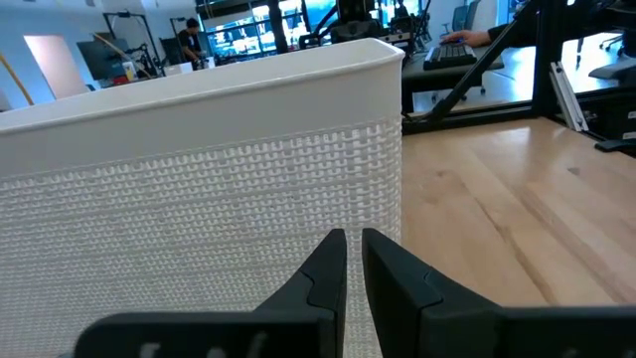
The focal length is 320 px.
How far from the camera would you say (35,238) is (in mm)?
167

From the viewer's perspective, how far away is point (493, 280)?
11.52 inches

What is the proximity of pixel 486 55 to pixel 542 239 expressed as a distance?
449mm

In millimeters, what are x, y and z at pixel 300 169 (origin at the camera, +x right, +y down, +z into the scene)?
(-8, -5, 138)

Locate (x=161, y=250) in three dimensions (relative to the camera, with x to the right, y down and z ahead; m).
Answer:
(-0.083, 0.035, 0.166)

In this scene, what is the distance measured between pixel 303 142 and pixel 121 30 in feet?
13.865

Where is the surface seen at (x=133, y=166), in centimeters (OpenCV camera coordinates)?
(-8.3, -0.7, 14.2)

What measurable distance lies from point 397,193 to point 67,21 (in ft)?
14.450

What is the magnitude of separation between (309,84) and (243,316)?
0.099 m

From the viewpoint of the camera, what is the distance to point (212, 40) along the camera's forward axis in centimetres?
398.5

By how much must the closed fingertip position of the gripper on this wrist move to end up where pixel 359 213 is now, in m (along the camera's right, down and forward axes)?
(0.008, -0.005, 0.037)

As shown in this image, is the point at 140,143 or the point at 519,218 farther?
the point at 519,218

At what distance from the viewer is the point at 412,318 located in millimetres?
62

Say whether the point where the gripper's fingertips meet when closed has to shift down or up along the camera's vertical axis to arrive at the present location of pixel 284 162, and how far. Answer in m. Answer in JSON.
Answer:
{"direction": "up", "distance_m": 0.027}

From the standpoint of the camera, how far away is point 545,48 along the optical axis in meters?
0.598

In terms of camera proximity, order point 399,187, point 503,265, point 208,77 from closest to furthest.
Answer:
point 399,187
point 503,265
point 208,77

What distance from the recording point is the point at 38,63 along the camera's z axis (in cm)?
299.3

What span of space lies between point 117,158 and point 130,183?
0.013 metres

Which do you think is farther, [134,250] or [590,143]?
[590,143]

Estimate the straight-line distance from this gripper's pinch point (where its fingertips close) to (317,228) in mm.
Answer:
44

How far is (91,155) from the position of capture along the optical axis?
0.140 m

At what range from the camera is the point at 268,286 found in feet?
0.571

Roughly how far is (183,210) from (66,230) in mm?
67

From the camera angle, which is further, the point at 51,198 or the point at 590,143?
the point at 590,143

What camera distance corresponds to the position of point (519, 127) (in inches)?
24.10

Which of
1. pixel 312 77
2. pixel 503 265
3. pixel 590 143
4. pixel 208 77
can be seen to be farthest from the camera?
pixel 590 143

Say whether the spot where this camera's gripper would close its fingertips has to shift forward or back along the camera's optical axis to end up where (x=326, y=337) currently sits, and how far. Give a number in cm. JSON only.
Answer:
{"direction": "back", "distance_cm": 6.9}
